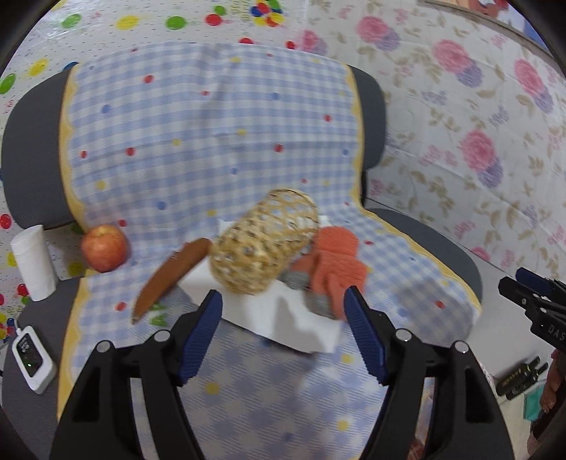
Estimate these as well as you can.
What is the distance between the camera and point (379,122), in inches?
About 17.3 inches.
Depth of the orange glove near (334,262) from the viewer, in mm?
It's 243 millimeters away.
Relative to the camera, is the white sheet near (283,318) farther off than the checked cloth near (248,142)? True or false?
false
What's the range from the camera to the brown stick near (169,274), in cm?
Its depth is about 24.6 centimeters.
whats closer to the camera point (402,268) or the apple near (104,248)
The apple near (104,248) is the nearer one.
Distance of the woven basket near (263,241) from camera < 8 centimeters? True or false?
false
